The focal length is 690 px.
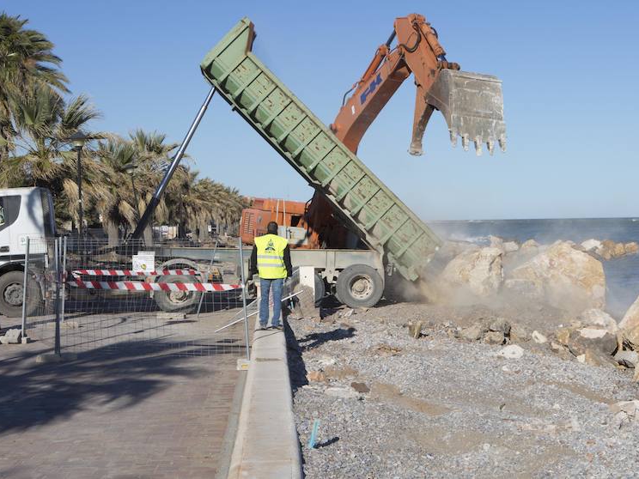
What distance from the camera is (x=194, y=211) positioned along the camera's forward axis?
5444cm

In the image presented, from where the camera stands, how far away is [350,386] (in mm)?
8426

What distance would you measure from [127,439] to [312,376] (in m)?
3.13

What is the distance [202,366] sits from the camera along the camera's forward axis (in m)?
9.10

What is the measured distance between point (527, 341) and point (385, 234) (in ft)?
12.9

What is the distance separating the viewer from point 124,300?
14.0 metres

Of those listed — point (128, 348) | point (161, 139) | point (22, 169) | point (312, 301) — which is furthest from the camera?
point (161, 139)

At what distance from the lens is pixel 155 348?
405 inches

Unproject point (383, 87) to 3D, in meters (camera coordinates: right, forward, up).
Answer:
(1.44, 15.58, 3.44)

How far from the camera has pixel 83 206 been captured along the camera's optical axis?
81.7ft

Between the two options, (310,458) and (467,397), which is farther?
(467,397)

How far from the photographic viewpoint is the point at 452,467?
574 centimetres

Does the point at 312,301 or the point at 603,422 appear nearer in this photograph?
the point at 603,422

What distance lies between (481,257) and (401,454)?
10.6m

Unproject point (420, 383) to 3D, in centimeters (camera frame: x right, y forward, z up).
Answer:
(130, 892, -186)

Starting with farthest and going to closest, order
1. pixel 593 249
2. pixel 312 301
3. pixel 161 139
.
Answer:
1. pixel 593 249
2. pixel 161 139
3. pixel 312 301

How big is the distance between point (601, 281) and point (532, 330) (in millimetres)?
5845

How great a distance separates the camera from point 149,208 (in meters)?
15.9

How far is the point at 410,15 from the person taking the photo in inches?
582

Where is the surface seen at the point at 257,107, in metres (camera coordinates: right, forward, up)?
(-1.29, 14.25, 2.72)

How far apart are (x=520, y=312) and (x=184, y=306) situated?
7.16m

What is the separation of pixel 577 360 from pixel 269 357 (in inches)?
236

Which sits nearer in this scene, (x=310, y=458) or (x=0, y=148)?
(x=310, y=458)
